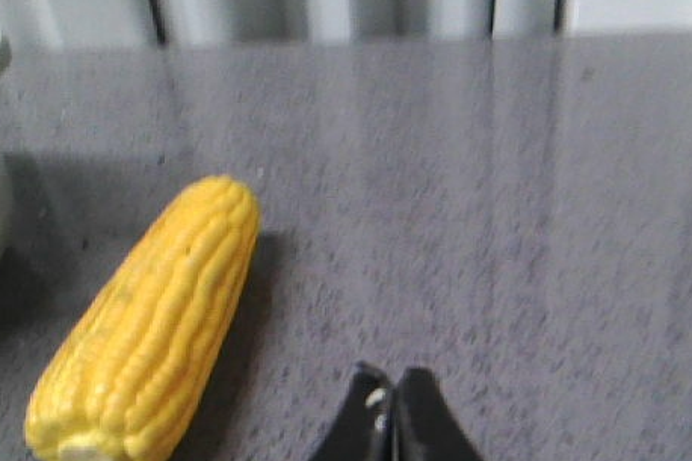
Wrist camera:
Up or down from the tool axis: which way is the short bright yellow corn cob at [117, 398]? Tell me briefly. The gripper should go down.
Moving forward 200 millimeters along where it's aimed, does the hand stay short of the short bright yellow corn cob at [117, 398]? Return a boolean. false
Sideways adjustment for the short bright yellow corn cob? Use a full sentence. To be in line with the short bright yellow corn cob, the fingertips should slide 84 millimeters left.
